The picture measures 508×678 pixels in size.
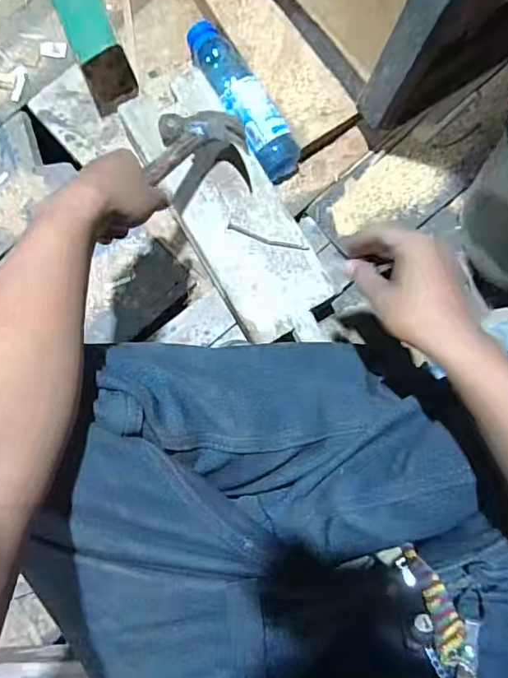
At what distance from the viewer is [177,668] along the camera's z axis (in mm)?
391

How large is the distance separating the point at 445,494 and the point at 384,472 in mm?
53

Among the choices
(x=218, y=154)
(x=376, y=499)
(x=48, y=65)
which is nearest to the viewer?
(x=376, y=499)

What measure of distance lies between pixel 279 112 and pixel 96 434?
483mm

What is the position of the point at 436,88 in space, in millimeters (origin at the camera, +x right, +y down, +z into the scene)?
(231, -320, 701)

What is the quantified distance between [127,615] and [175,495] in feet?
0.314

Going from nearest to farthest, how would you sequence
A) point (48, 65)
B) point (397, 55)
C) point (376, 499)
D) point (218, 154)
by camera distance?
point (376, 499) < point (397, 55) < point (218, 154) < point (48, 65)

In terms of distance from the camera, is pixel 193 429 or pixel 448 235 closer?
pixel 193 429

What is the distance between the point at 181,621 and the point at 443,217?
578 mm

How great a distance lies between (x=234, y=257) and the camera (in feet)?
1.994

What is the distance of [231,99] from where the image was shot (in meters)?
0.646

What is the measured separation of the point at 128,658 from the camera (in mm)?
389

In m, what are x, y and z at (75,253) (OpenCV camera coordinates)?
(-0.127, -0.060, 0.363)

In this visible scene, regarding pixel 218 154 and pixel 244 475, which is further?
pixel 218 154

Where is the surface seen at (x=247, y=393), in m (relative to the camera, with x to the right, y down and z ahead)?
(-0.007, 0.050, 0.462)

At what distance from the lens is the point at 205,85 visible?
25.37 inches

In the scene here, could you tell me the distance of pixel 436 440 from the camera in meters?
0.470

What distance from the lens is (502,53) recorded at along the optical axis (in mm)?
743

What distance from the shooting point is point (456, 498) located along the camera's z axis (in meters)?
0.452

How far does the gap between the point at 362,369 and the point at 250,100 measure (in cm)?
35.1

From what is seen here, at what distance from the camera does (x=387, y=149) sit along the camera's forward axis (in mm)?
715

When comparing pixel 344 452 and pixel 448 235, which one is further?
pixel 448 235

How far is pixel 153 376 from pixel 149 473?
0.261 feet
